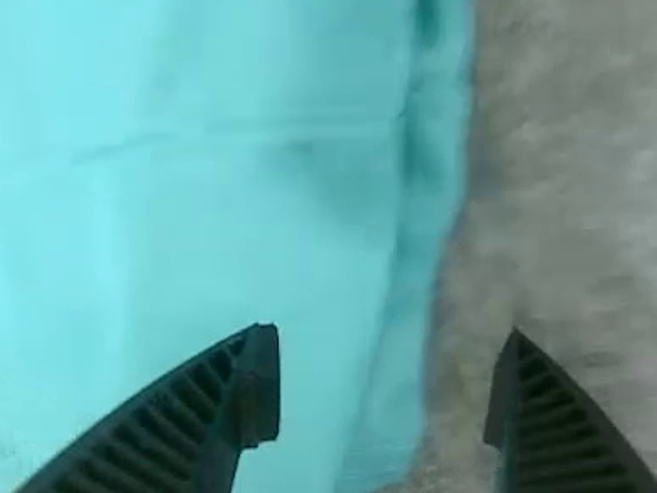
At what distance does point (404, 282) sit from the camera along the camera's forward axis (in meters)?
0.18

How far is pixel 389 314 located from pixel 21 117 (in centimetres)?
9.5

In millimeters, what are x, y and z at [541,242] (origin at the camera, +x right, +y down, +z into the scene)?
(47, -1, 167)

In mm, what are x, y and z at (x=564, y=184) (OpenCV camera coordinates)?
(51, -13, 163)

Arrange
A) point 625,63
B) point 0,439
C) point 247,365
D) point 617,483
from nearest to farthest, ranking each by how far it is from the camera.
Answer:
point 617,483
point 247,365
point 625,63
point 0,439

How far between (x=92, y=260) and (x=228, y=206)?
0.04 m

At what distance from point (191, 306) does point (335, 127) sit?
54mm

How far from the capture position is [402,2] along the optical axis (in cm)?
15.9

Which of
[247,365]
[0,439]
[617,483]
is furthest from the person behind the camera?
[0,439]

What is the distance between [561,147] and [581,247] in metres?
0.02

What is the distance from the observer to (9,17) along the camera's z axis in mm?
165

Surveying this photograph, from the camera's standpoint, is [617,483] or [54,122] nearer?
[617,483]

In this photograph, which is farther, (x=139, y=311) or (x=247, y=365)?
(x=139, y=311)

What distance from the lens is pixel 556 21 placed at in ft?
0.51

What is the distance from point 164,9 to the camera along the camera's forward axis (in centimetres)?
16.3

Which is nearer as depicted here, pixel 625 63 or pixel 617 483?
pixel 617 483

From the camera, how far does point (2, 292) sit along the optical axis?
7.13 inches

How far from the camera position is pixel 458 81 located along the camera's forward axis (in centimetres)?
16.1

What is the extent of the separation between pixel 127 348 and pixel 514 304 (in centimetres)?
9.2

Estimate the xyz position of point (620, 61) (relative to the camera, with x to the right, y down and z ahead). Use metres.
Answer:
(0.061, -0.038, 0.157)

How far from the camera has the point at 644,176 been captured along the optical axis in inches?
6.35

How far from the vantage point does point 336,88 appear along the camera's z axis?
0.17 m

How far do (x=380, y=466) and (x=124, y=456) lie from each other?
0.10 metres
